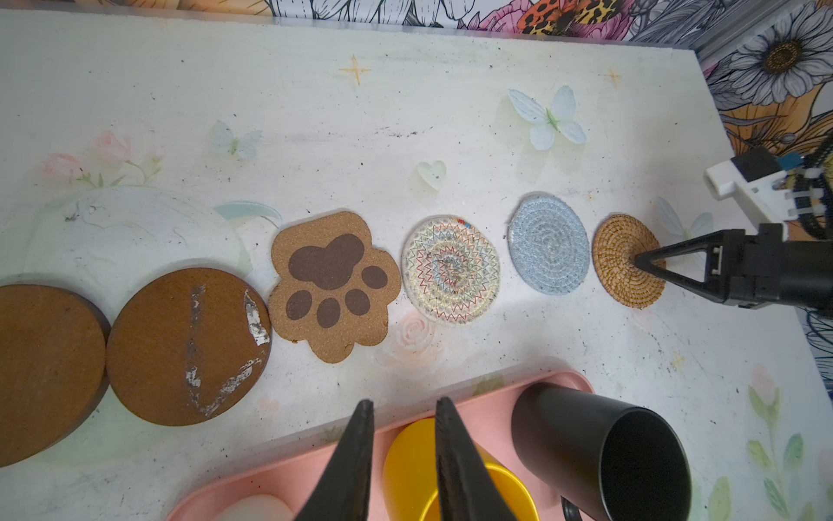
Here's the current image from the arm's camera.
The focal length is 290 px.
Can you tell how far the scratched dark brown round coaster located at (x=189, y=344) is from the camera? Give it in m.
It's 0.224 m away.
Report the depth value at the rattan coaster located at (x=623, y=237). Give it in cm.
I'd estimate 36.5 cm.
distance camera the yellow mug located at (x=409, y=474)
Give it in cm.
The camera is 19.2 cm from the yellow mug located at (x=409, y=474).
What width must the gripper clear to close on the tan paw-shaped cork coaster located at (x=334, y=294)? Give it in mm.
Somewhere near 116 mm.
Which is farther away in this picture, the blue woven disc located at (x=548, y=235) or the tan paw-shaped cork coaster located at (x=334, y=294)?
The blue woven disc is further away.
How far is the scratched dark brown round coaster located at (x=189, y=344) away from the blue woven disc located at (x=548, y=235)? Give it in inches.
I'd say 14.0 in.
